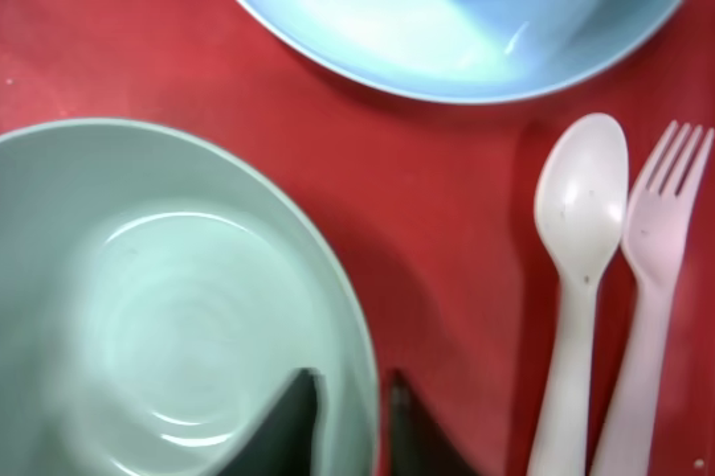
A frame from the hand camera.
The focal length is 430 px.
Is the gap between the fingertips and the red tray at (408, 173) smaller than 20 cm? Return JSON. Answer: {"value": true}
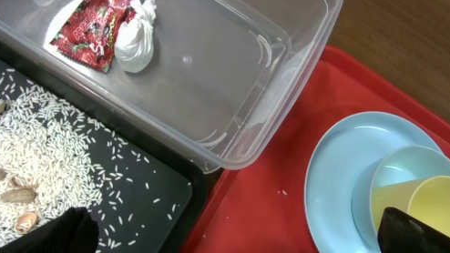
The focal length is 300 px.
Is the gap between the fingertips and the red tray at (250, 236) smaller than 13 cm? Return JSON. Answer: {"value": false}
